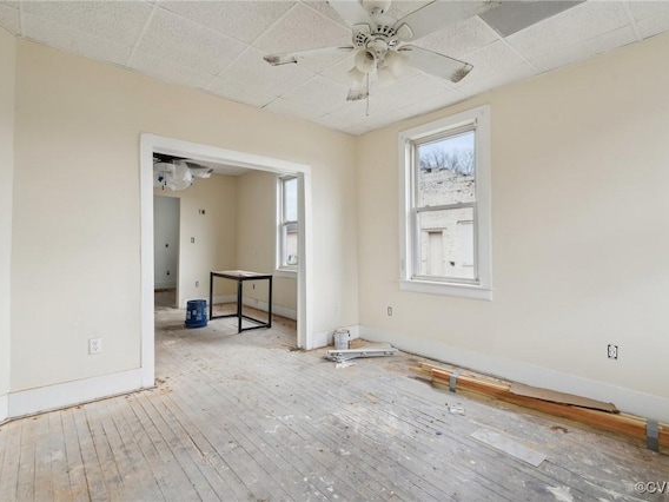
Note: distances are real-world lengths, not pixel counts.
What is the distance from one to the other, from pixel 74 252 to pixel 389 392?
2.70 meters

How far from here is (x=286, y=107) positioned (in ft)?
11.7

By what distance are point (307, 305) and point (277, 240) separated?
8.06 feet

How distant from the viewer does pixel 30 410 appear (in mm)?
2399

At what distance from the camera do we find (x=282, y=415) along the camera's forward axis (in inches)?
96.9

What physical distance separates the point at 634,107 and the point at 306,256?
306 cm

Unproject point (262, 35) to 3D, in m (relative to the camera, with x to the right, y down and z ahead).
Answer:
(-0.49, -1.46, 2.33)

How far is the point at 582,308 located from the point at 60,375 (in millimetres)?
3965

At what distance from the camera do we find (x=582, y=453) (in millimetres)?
2029

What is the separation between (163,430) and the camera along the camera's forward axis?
7.35 ft

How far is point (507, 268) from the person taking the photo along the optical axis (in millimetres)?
3096

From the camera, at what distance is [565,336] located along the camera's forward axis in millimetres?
2751

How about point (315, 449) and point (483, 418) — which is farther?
point (483, 418)

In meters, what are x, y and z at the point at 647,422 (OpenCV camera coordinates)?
(1.95, 1.07, 2.16)

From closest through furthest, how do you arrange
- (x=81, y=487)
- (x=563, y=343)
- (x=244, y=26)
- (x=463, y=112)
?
(x=81, y=487), (x=244, y=26), (x=563, y=343), (x=463, y=112)

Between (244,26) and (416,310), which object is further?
(416,310)

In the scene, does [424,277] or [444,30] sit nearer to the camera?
[444,30]

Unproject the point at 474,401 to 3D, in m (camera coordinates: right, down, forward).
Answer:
(1.10, 1.18, 2.72)

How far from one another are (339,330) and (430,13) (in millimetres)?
3182

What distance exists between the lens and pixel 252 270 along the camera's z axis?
268 inches

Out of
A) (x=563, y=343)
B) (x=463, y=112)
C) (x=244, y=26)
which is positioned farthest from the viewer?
(x=463, y=112)

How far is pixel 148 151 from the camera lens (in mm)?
2892

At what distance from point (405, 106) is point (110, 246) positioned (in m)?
2.99
